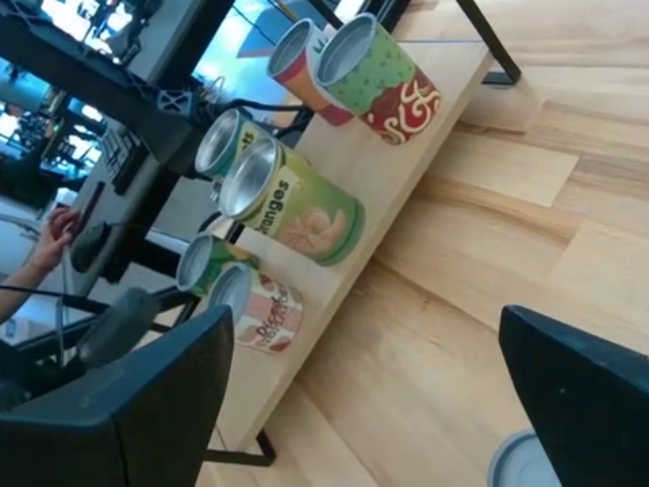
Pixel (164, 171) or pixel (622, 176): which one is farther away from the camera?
Pixel (164, 171).
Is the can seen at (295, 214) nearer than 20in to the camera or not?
Yes.
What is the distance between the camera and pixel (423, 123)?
14.0in.
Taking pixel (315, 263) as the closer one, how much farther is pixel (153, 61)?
16.6in.
